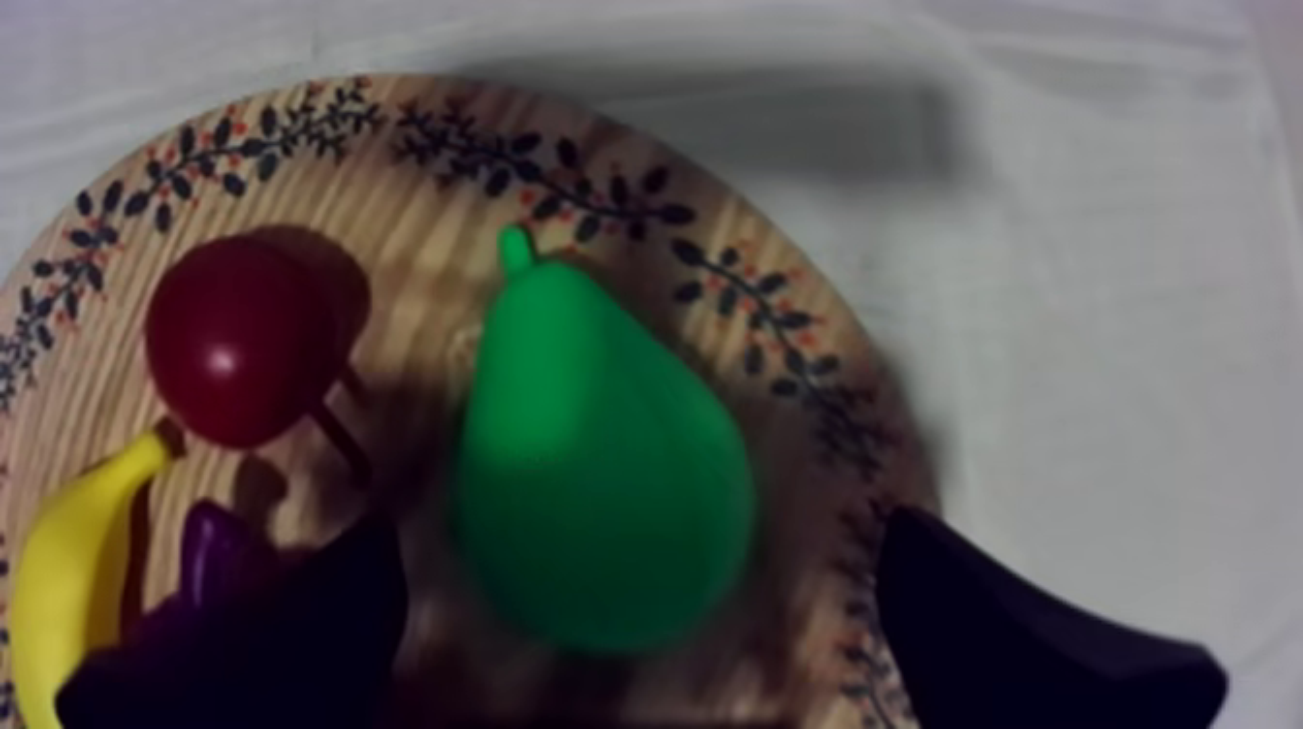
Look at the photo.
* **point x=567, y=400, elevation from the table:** 1.8 inches
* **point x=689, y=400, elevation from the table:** 1.6 inches
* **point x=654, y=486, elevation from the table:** 2.0 inches
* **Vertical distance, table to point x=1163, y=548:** 0.0 inches
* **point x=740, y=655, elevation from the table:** 0.0 inches
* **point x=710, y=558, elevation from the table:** 1.9 inches
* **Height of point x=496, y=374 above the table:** 1.4 inches
